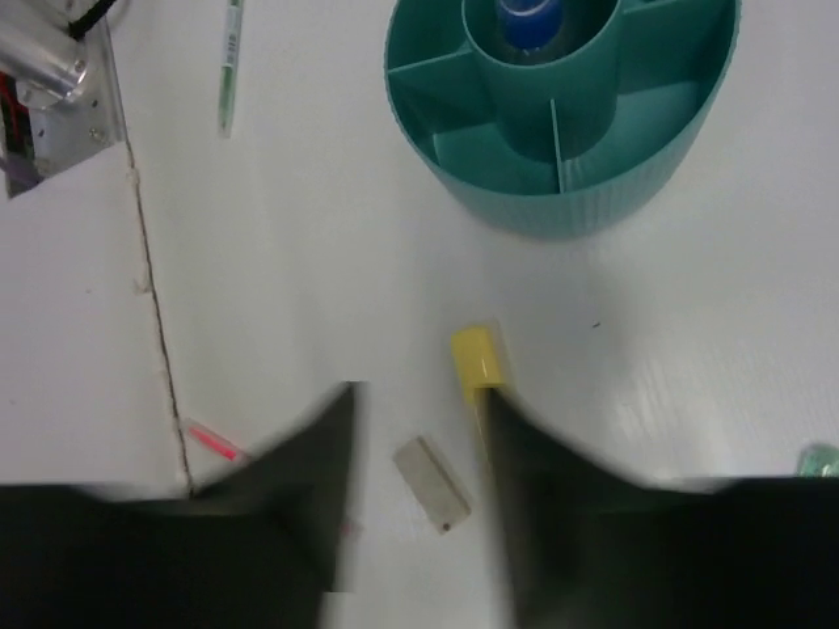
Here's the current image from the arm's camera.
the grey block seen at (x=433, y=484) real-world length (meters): 0.06
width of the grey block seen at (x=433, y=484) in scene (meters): 0.03
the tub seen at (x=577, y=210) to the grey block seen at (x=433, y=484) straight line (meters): 0.18
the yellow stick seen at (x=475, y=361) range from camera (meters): 0.29
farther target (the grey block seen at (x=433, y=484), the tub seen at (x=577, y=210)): grey block
